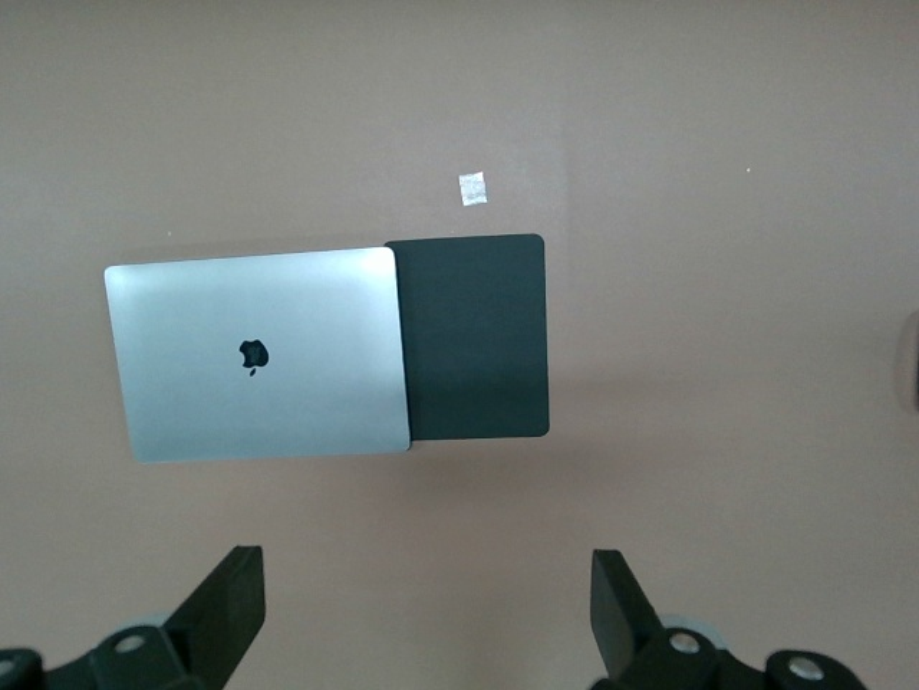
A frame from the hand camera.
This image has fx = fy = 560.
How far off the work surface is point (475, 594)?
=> 0.0 cm.
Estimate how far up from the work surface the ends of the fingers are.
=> 41.2 cm.
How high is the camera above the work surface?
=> 56.4 cm.
